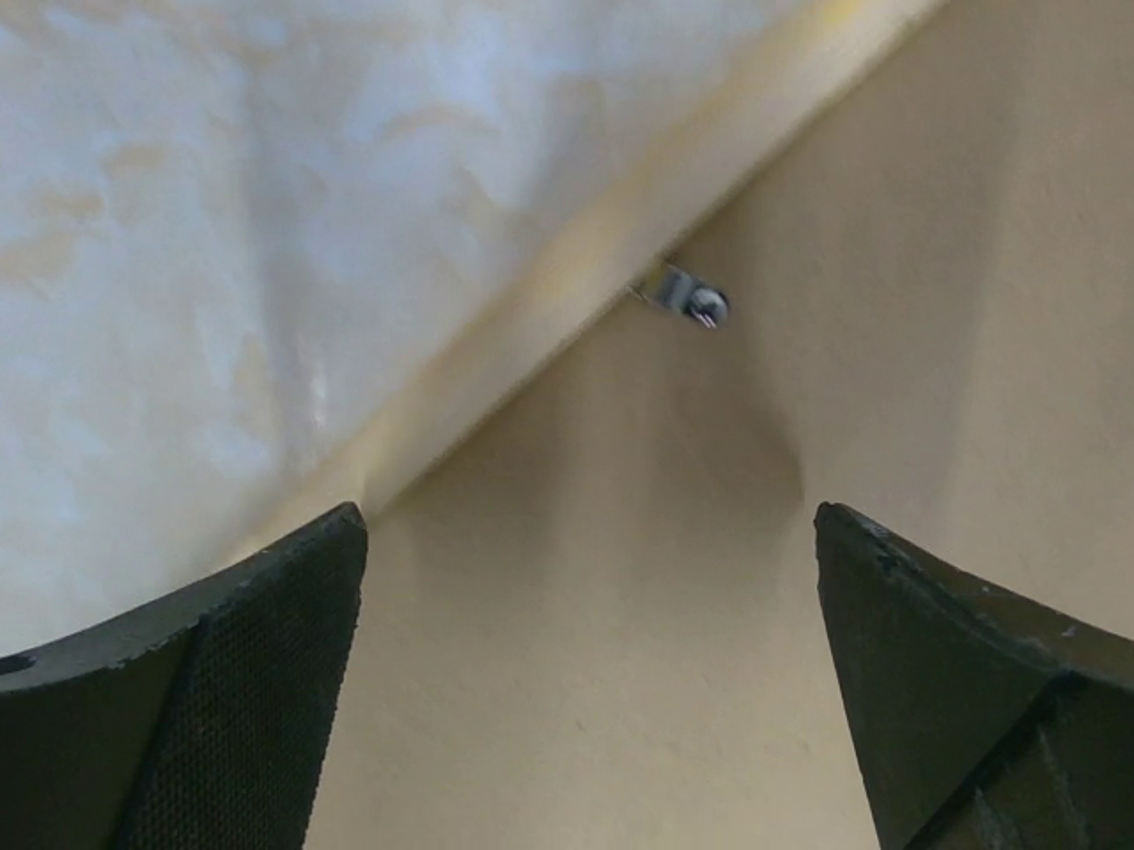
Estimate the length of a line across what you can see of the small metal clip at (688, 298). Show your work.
True size ≈ 1.9 cm
Opposite edges: (643, 276), (727, 318)
Size in the image = √((727 − 643)² + (318 − 276)²) = 94 px
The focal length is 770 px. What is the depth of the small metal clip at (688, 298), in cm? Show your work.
Distance from the camera = focal length × true size ÷ size in the image = 770 × 1.9 ÷ 94 = 15.6 cm
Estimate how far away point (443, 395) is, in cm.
16.3
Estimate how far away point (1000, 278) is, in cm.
15.4
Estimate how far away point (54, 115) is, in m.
0.147
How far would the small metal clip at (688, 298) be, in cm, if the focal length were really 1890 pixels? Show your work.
Distance from the camera = focal length × true size ÷ size in the image = 1890 × 1.9 ÷ 94 = 38.2 cm
